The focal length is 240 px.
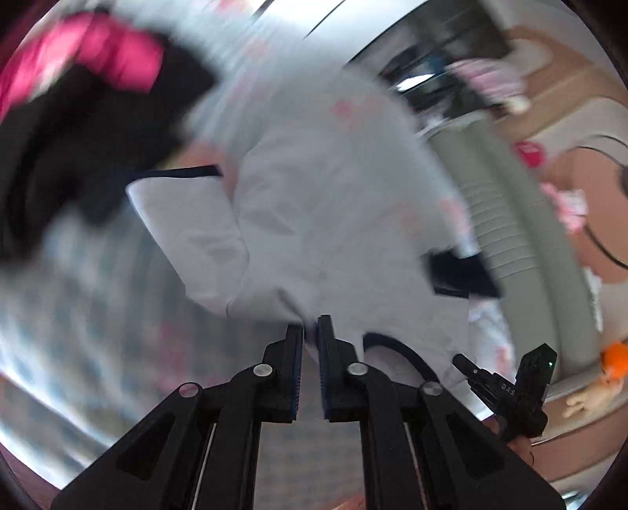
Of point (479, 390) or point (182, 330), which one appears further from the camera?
point (479, 390)

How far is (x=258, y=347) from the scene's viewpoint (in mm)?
218

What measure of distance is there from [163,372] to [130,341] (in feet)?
0.13

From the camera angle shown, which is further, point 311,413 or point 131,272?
point 311,413

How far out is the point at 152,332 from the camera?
0.17 metres

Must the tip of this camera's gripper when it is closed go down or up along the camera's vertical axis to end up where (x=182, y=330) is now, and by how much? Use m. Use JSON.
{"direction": "down", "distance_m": 0.030}

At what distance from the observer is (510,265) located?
2.336ft

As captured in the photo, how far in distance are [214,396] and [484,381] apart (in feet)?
1.15

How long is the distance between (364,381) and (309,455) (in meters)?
0.23

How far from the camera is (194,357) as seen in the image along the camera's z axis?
0.616ft

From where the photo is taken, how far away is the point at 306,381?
23.9 centimetres

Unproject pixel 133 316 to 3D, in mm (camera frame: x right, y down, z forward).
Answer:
(-151, 49, 163)

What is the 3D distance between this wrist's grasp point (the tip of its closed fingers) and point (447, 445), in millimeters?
97

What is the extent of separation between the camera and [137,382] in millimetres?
139

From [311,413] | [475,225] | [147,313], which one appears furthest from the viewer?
[475,225]

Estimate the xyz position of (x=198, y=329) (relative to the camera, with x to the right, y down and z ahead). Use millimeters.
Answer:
(-104, 65, 204)

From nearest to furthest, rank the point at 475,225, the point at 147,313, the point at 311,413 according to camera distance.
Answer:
the point at 147,313 < the point at 311,413 < the point at 475,225

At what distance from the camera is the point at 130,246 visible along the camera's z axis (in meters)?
0.19

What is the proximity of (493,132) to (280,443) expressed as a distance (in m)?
1.70

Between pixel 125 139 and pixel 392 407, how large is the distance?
312 millimetres

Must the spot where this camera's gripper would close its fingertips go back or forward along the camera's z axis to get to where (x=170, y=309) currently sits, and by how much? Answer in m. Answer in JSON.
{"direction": "forward", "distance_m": 0.064}

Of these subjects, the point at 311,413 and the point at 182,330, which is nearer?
the point at 182,330

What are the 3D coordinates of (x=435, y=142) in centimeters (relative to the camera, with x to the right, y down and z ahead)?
(75.4, -70.0, 117.7)

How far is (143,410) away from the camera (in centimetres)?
13.1

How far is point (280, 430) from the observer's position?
0.677 ft

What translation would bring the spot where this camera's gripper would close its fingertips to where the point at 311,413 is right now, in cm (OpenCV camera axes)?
(0.3, 13.9, 10.3)

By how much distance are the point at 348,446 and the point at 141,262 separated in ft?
1.06
